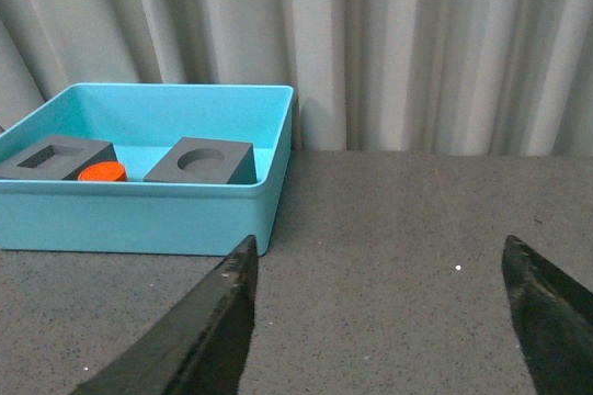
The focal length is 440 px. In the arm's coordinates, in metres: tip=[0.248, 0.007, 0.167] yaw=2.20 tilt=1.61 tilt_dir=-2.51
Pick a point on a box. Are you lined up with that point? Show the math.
Box: pixel (128, 221)
Spot straight below the gripper: below the image
Offset right in the image ≈ -0.226 m
Offset up in the image ≈ 0.274 m
Image right, in the arm's axes = (cos(yaw), sin(yaw)) = (cos(2.20), sin(2.20)) = (-0.589, 0.808)
Image up, in the arm's axes = (-sin(yaw), cos(yaw)) = (-0.808, -0.589)
Move = offset right × image right + offset up × image up = -0.226 × (-0.589, 0.808) + 0.274 × (-0.808, -0.589) = (-0.088, -0.344) m
Goal = tip + move = (0.248, 0.007) + (-0.088, -0.344) = (0.160, -0.337) m
Length of the move = √((-0.088)² + (-0.344)²) = 0.355 m
Lined up (within 0.02 m)? 0.355 ≥ 0.02, so no
